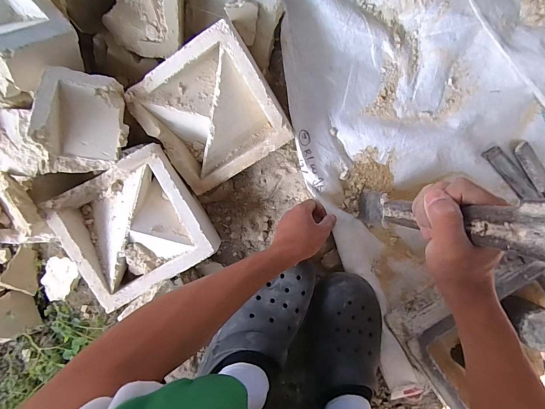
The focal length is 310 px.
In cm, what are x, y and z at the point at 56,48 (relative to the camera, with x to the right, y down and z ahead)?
(-29.1, -21.0, 42.2)

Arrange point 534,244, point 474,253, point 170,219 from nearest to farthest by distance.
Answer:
point 534,244 < point 474,253 < point 170,219

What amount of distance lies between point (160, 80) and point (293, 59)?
0.751ft

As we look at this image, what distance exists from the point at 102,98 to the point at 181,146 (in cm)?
13.7

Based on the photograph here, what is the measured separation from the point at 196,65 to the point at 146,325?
1.269ft

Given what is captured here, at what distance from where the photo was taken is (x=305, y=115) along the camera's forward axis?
22.27 inches

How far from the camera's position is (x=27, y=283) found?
58.8 cm

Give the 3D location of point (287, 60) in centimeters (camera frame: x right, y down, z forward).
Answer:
(2.6, -24.8, 53.8)

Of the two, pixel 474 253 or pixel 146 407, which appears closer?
pixel 146 407

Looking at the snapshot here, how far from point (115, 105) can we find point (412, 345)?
0.545 meters

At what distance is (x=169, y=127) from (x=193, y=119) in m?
0.047

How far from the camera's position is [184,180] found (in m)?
0.537

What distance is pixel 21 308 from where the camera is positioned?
0.587 metres

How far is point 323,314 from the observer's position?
0.499 meters

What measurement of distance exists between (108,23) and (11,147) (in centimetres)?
23.9

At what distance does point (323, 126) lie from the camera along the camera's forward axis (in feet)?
1.859

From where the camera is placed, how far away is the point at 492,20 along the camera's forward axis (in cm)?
52.1

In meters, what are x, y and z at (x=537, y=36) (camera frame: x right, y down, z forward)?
(0.429, -0.272, 0.506)

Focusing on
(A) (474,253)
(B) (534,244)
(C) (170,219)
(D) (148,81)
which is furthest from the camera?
(C) (170,219)

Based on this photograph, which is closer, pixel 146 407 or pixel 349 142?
pixel 146 407

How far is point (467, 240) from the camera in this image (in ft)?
0.792

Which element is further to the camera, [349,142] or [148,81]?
[349,142]

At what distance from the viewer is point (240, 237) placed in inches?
22.99
